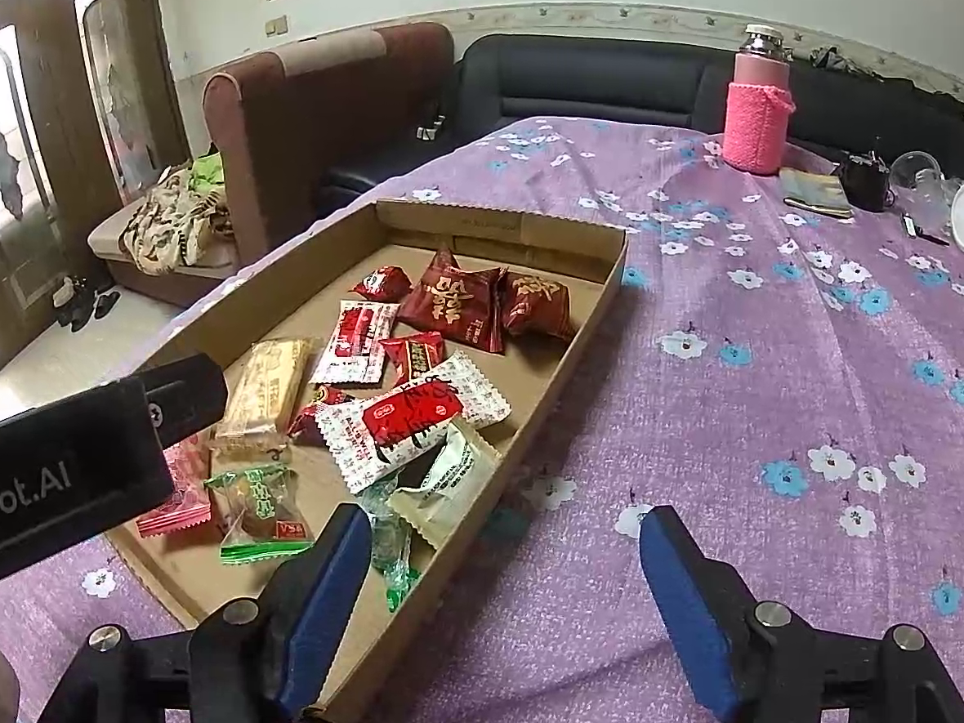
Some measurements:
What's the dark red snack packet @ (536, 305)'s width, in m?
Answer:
Around 0.04 metres.
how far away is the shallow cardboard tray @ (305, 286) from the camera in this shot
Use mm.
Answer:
Around 327 millimetres.
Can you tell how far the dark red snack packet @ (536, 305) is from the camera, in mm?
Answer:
Around 259 millimetres.
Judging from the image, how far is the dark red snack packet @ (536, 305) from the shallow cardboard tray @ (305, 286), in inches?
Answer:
Around 7 inches.
